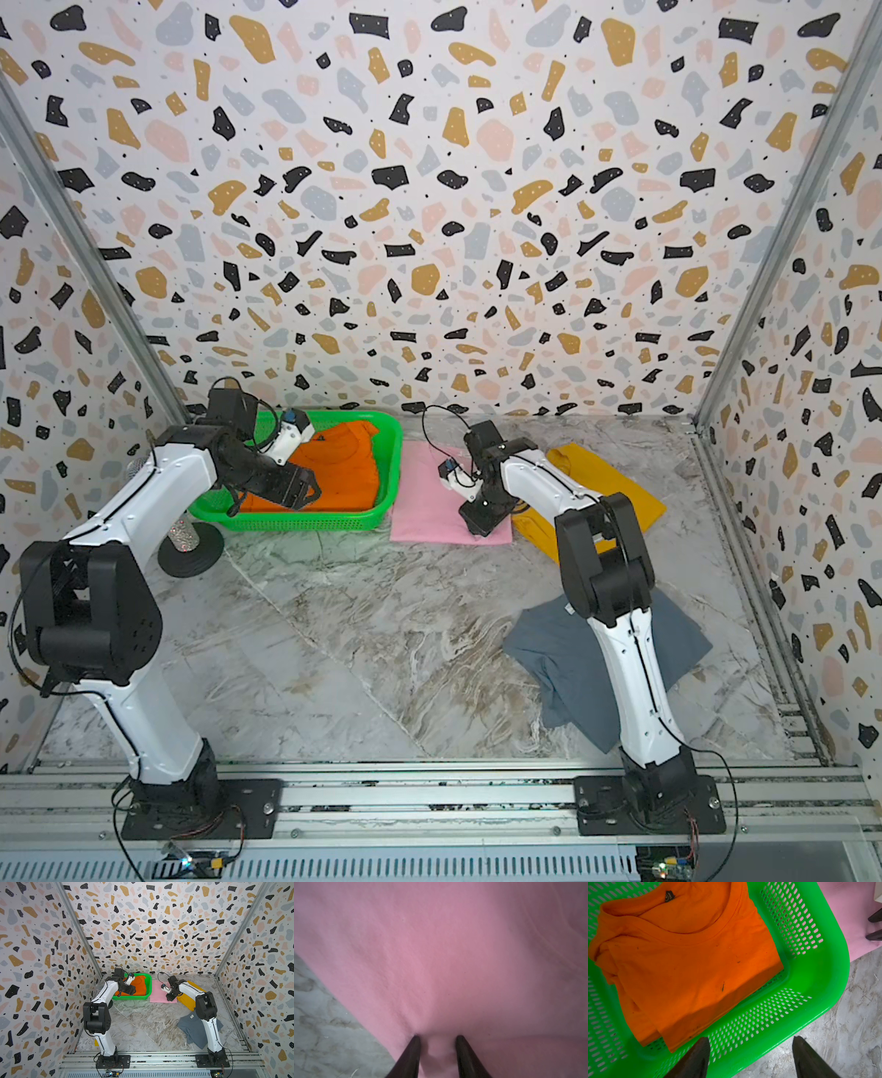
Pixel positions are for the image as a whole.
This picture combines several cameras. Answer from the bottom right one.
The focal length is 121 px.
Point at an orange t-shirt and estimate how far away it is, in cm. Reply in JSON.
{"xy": [686, 955], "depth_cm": 19.5}
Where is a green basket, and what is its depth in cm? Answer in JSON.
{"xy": [824, 966], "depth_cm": 16.4}
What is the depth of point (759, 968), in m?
0.209
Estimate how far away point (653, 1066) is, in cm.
18.9
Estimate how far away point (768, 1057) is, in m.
0.226
